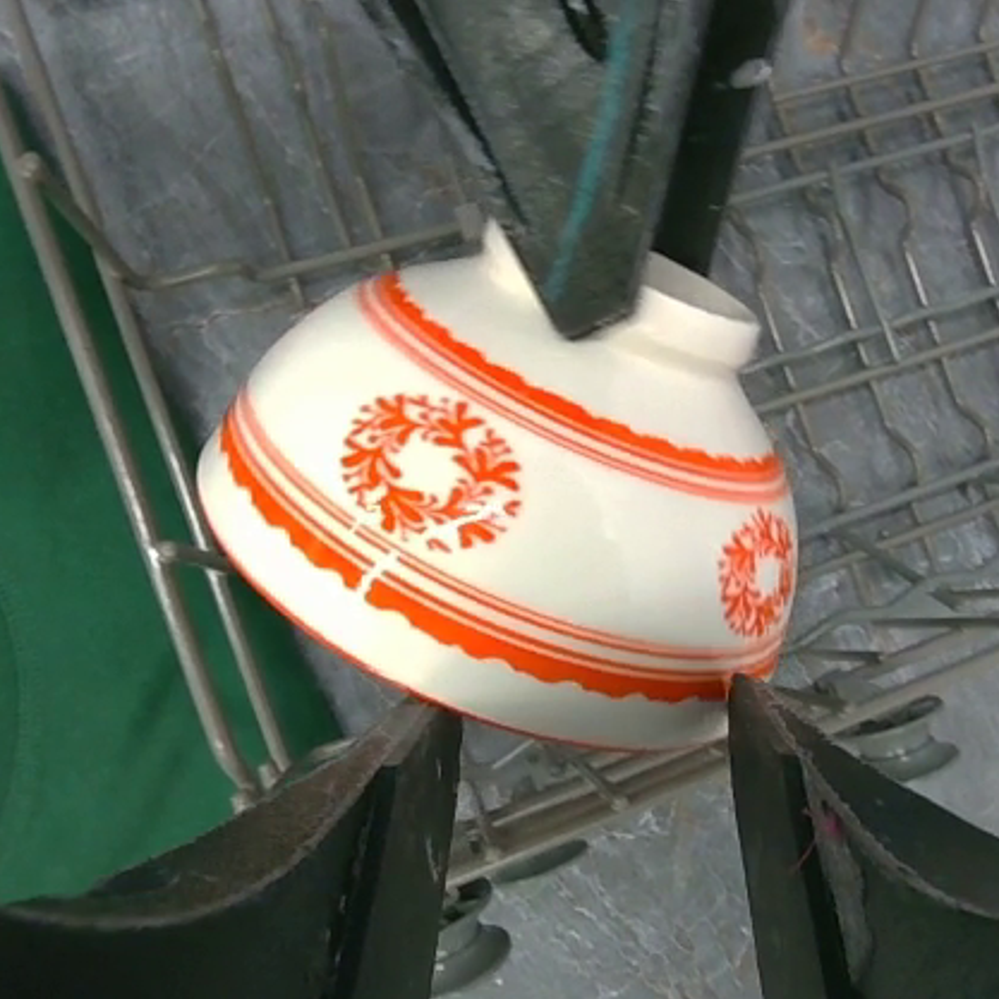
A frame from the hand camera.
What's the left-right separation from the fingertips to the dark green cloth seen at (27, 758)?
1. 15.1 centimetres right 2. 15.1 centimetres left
2.

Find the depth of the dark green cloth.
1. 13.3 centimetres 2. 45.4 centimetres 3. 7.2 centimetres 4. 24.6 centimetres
4.

